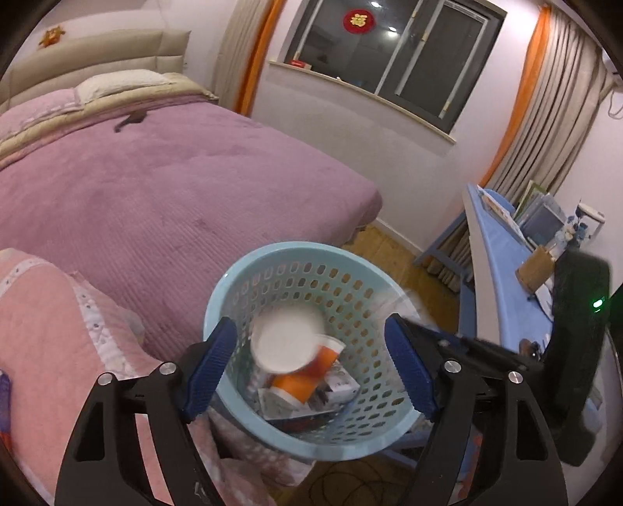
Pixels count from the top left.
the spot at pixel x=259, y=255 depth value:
270 mm.
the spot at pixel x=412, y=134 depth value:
1397 mm.
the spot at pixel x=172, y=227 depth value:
470 mm.
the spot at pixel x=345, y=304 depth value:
375 mm.
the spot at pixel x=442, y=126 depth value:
1318 mm.
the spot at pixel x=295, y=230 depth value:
616 mm.
